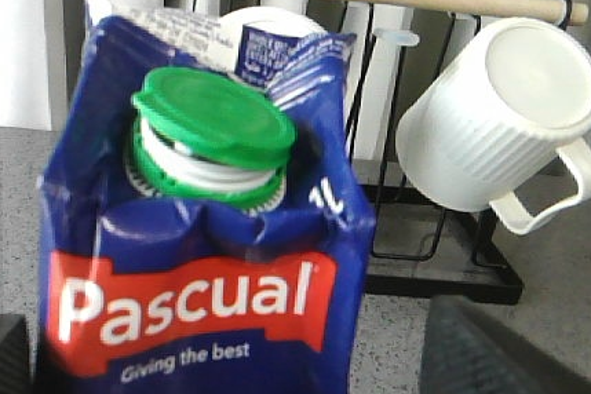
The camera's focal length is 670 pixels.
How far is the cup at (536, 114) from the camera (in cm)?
37.6
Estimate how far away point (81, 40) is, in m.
0.573
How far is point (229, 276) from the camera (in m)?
0.121
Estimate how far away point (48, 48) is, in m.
0.546
